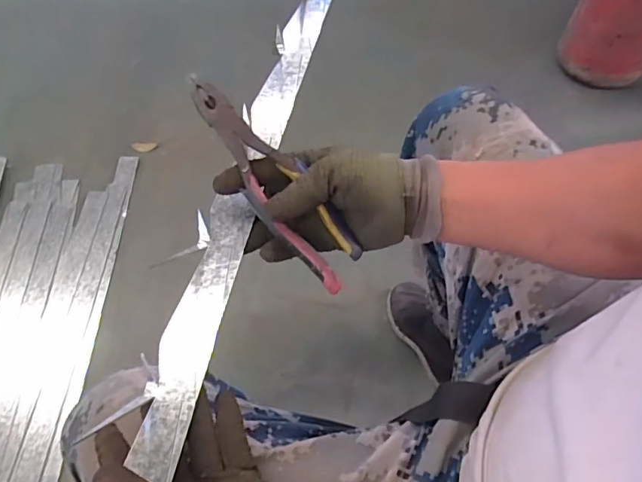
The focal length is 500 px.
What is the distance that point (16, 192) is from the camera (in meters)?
1.08

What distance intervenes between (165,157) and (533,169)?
961mm

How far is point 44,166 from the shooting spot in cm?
110.6

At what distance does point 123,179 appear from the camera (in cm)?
111.7

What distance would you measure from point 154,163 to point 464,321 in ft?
2.90

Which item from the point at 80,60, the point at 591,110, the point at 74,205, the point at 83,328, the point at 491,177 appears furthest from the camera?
the point at 80,60

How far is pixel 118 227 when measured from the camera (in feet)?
3.46

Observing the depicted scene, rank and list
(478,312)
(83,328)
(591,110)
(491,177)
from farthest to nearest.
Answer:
1. (591,110)
2. (83,328)
3. (478,312)
4. (491,177)

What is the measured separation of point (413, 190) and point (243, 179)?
143 millimetres

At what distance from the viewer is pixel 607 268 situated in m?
0.40

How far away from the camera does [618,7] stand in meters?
1.16

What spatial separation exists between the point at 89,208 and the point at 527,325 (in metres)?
0.93

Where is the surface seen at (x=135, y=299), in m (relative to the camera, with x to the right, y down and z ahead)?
(-0.375, 0.118, 0.988)

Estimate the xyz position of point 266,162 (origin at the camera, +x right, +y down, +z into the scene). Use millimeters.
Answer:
(-47, -68, 429)

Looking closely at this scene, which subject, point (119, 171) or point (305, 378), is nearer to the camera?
point (305, 378)

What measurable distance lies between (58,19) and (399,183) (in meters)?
1.56

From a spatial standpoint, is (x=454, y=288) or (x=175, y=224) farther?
(x=175, y=224)

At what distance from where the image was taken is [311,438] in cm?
44.4

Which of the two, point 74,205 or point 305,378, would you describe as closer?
point 305,378

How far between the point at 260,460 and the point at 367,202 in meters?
0.23

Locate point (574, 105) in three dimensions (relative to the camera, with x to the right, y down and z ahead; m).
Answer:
(0.660, -0.353, 1.343)

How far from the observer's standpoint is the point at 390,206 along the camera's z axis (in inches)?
16.14

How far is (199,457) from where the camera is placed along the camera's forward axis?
1.235 feet
